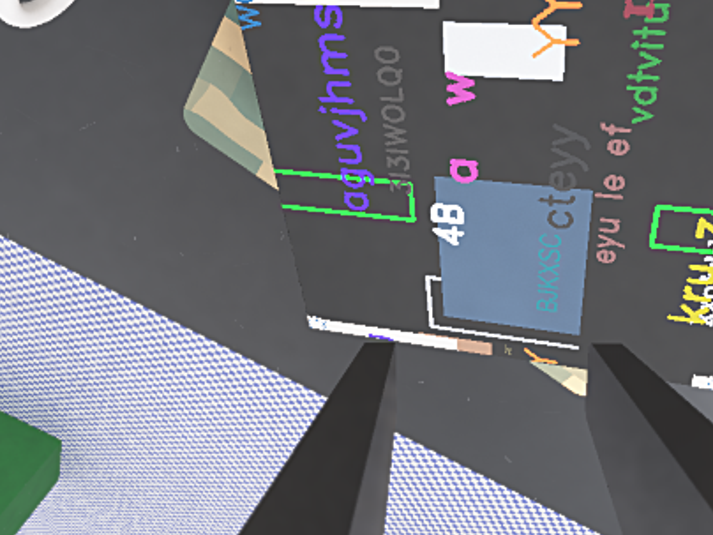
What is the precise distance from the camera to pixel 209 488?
101.34 inches

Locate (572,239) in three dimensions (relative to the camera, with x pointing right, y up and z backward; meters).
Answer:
(0.077, 0.010, -0.232)

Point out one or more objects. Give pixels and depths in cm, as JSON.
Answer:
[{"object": "box", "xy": [606, 60], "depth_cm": 18.8}]

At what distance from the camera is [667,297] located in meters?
0.23

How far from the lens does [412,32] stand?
0.20m

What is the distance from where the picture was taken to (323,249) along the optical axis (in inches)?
10.98

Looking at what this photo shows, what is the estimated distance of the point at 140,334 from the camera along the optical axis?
2089 millimetres

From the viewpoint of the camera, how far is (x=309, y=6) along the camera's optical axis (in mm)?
212

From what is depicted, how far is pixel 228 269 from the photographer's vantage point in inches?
17.51

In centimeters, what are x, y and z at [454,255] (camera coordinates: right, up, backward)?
(3.8, 0.5, -25.6)

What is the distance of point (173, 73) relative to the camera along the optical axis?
36.0 centimetres
